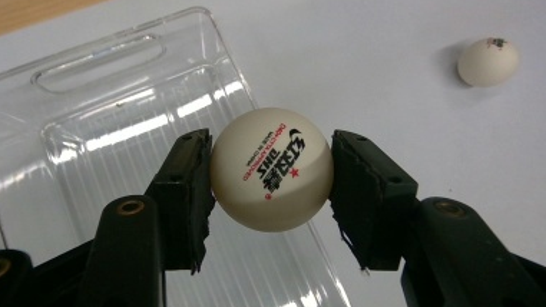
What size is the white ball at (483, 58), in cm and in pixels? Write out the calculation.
Physical span ≈ 3.6 cm
Edges: (471, 46), (505, 79)
Span in the image = sqrt((505 - 471)^2 + (79 - 46)^2) = 47 px
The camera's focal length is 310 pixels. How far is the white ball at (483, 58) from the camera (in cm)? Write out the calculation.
Distance = focal length * physical span / span in the image = 310 * 3.6 / 47 = 23.7 cm
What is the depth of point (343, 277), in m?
0.24
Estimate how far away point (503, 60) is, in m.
0.24
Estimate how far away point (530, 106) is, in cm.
27.0
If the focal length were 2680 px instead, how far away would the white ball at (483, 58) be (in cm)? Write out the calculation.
Distance = focal length * physical span / span in the image = 2680 * 3.6 / 47 = 205.3 cm
